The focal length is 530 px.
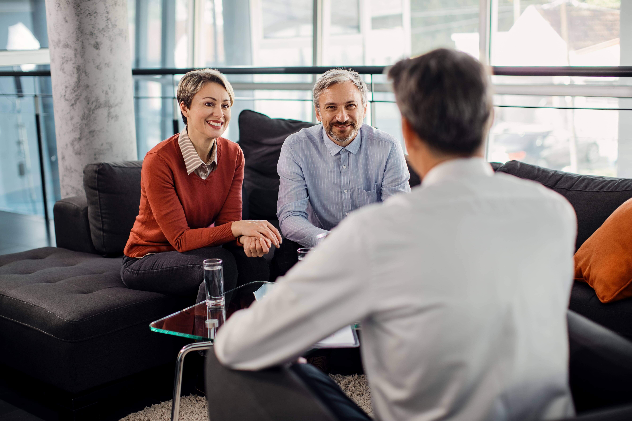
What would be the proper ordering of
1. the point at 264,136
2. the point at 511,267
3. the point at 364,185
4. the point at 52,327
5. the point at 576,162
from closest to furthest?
1. the point at 511,267
2. the point at 52,327
3. the point at 364,185
4. the point at 264,136
5. the point at 576,162

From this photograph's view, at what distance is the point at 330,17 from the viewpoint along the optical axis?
200 inches

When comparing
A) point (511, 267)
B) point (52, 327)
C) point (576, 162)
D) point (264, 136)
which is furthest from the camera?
point (576, 162)

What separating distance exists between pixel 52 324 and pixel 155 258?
398 mm

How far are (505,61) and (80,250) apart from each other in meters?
3.58

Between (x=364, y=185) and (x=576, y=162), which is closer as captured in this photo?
(x=364, y=185)

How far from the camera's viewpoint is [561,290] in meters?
0.76

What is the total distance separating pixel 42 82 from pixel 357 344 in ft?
18.9

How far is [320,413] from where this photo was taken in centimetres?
80

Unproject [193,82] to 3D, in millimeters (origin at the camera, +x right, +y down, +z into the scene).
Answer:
(-468, -491, 2016)

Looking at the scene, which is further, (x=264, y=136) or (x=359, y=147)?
(x=264, y=136)

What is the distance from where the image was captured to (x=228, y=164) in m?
2.18

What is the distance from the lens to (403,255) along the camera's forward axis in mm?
694

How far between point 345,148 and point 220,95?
549 mm

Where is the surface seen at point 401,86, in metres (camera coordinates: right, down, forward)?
(0.13, -0.19, 0.79)

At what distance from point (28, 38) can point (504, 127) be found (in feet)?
17.3

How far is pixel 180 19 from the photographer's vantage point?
19.4 ft

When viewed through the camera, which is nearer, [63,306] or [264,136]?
[63,306]

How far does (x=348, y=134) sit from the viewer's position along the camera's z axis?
2.14 metres

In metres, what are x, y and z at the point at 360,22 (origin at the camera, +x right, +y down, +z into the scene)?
(0.43, -1.81, 5.06)

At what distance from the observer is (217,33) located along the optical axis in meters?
5.80

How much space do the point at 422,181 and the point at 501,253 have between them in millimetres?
200

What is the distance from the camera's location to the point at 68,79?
2.96 meters
